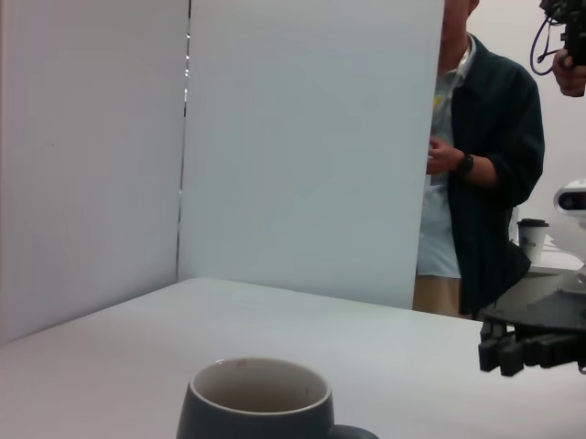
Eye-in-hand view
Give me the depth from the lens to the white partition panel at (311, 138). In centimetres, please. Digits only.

93.4

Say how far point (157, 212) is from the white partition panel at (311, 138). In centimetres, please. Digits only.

28.3

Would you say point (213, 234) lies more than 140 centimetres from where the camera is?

No

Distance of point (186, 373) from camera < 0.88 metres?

Yes

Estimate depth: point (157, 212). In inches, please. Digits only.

36.1

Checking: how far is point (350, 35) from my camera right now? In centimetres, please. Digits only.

90.4

